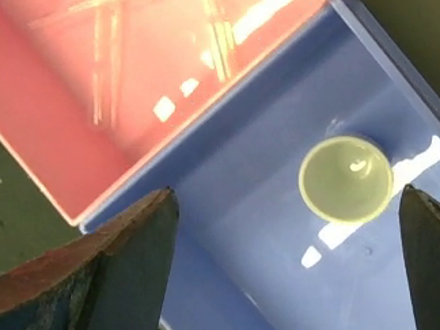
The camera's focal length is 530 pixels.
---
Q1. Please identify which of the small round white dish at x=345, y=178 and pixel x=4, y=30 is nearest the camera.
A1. small round white dish at x=345, y=178

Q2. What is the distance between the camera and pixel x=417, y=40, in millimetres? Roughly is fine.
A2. 259

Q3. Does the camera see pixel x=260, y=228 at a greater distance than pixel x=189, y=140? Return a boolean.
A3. True

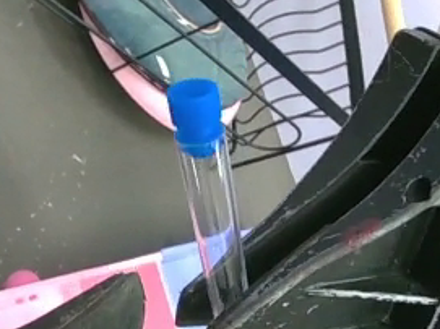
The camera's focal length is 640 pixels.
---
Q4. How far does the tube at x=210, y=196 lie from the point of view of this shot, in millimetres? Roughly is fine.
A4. 165

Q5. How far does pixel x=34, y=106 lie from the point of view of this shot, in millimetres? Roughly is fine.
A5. 472

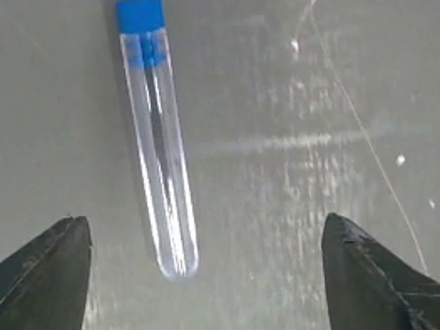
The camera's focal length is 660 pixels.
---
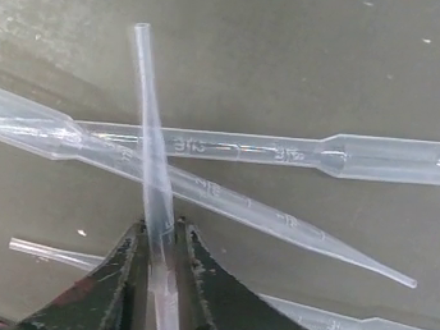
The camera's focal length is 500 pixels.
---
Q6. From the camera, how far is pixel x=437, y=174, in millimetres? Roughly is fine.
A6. 150

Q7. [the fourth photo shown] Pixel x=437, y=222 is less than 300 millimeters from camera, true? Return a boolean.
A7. True

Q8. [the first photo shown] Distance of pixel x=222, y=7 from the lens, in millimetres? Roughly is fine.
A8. 287

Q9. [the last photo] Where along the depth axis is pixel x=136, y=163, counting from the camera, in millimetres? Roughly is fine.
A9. 140

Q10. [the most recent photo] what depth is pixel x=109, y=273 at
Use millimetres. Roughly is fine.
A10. 101

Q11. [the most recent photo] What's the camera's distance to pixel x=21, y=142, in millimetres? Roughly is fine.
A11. 134

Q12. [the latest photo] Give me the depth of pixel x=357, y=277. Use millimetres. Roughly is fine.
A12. 165

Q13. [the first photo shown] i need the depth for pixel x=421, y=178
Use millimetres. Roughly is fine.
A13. 275

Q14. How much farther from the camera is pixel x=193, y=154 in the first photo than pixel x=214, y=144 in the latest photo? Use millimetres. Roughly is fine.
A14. 174

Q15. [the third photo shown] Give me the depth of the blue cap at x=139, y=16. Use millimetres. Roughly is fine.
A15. 179

